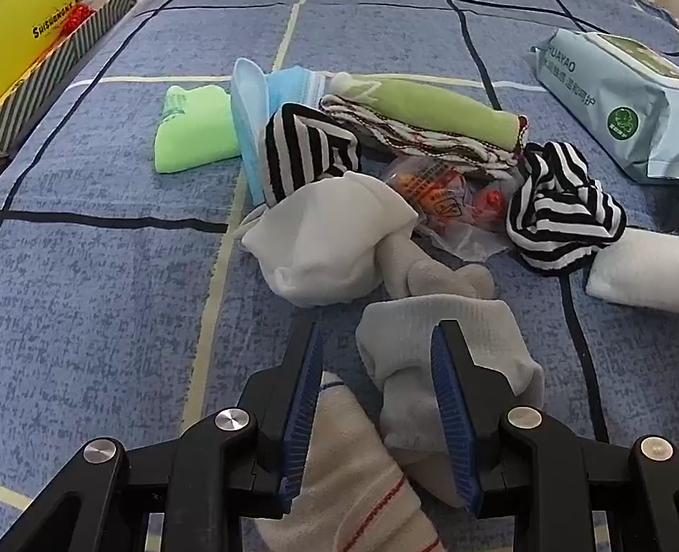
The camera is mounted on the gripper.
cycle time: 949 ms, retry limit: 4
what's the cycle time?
The cycle time is 949 ms.
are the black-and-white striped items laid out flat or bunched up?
They're bunched up, not laid flat.
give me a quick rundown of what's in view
A black two-jaw gripper with blue inner pads is reaching over a blue patterned fabric surface with black and cream lines. In front of it is a loose pile of socks and cloths, some plain and some black-and-white striped, plus a blue face mask and a clear plastic bag with orange-red contents. A pale blue HUAYAO pack sits at the upper right, and part of a yellow item shows at the upper left.
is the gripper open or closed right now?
The gripper is open, with a clear gap between its two jaws.
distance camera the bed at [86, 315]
19.6 centimetres.
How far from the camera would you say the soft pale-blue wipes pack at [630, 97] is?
23.5 centimetres.
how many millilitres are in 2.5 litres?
2.5 litres is 2500 millilitres.
